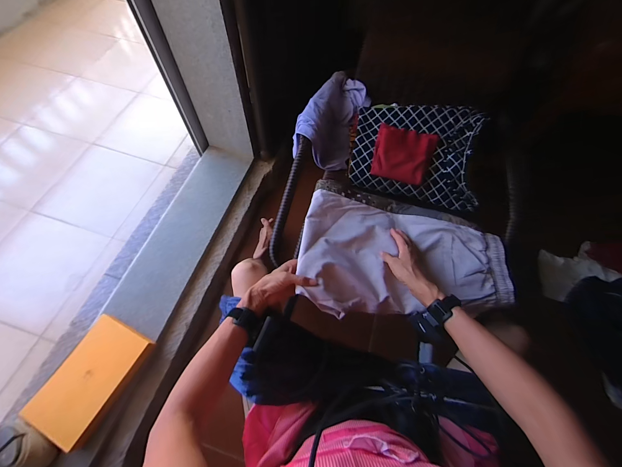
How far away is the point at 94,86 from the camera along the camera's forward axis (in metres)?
1.859

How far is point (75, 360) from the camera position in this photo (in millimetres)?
793

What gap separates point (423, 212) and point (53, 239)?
4.203ft

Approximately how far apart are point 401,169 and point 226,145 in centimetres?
74.9

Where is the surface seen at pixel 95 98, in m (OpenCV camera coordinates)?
(-1.456, -0.912, 1.854)

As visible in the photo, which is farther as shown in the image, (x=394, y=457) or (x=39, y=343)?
(x=39, y=343)

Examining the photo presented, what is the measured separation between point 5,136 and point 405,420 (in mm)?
2257

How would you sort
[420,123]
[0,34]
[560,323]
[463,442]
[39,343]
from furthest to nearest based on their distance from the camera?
[0,34] → [560,323] → [39,343] → [420,123] → [463,442]

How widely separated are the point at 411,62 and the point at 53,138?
2.027 metres

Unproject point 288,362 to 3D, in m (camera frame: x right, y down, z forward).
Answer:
(-0.048, 0.274, 0.585)

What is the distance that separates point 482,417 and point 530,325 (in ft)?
2.697

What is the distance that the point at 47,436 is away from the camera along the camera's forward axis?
2.400 ft

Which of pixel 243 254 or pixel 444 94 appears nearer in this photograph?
pixel 444 94

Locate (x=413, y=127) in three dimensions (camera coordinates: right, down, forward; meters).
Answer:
(0.273, -0.284, 0.736)

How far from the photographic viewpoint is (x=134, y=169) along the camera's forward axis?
1.194 metres

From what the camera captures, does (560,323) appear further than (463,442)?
Yes

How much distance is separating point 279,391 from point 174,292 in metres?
0.542

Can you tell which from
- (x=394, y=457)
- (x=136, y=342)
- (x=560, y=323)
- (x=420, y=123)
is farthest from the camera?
(x=560, y=323)

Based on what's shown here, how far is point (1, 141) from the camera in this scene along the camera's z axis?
1485 millimetres

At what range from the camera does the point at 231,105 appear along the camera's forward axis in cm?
93.9

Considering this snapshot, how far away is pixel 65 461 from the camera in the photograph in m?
0.746

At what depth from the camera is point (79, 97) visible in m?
1.798

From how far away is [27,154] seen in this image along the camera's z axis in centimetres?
159.2
